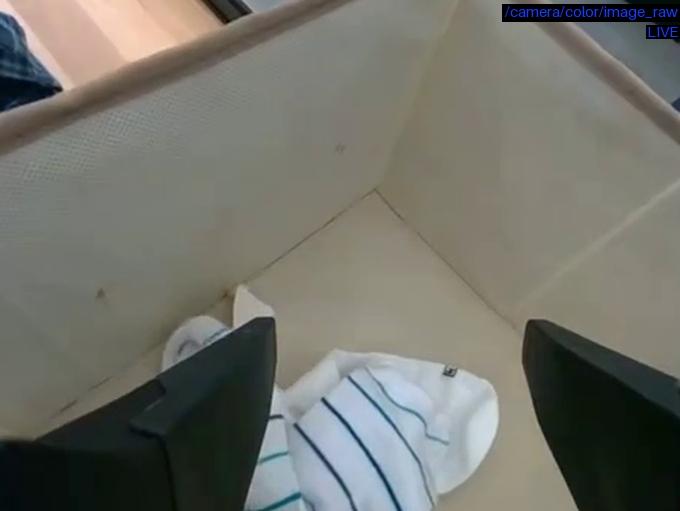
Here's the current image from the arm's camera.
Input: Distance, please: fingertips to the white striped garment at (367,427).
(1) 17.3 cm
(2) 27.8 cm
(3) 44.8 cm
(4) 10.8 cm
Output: (1) 17.3 cm
